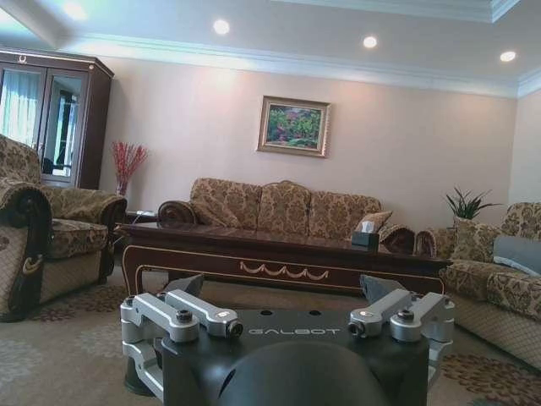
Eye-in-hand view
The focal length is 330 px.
> Find the real distance, not the image one, between the spot at [494, 67] and the spot at [116, 82]. Round it. Write numbers in words.
fourteen feet
> Does the spot at [493, 373] appear deeper in the image than the spot at [368, 196]?
no
> How far away does the spot at [214, 225] sit from the point where this was shot? Round it. Write numbers in words.
ten feet
> In this picture, how far from the camera is the spot at [99, 216]? Round it. Write numbers in words.
seven feet
